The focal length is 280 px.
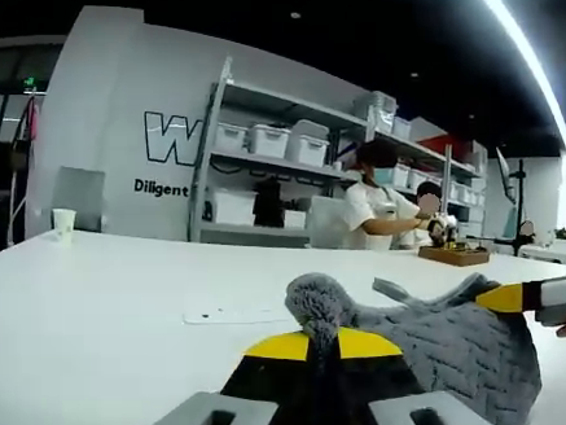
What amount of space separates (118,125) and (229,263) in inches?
85.85

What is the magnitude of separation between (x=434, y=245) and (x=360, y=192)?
56.3 cm

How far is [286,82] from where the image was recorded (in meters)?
2.795

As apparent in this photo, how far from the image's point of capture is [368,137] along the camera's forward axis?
2497 millimetres

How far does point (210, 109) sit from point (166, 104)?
44.2 centimetres

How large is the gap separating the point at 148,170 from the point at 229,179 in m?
0.808

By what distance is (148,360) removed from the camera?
229 millimetres

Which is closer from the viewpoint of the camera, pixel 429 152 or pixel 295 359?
pixel 295 359

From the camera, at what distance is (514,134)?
3484mm

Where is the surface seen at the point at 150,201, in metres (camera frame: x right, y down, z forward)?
(-1.234, -0.096, 2.347)

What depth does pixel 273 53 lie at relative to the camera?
2.710 metres

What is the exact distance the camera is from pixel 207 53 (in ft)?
7.882

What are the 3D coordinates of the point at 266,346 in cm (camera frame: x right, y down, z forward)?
(-0.8, 5.1, 9.6)

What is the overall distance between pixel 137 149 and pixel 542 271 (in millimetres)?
3014

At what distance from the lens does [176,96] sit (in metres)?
2.331

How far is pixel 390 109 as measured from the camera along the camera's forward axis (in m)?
2.714

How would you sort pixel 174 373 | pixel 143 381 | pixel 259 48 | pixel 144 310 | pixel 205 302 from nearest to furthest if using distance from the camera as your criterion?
1. pixel 143 381
2. pixel 174 373
3. pixel 144 310
4. pixel 205 302
5. pixel 259 48

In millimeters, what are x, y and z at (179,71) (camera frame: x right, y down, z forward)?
(-1055, -1351, 2306)

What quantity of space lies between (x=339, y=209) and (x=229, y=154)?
0.911m

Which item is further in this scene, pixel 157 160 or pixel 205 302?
pixel 157 160

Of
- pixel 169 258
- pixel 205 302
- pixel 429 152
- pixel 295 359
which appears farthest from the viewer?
pixel 429 152

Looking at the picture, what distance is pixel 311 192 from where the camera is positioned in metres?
3.005

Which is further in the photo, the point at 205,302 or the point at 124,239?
the point at 124,239
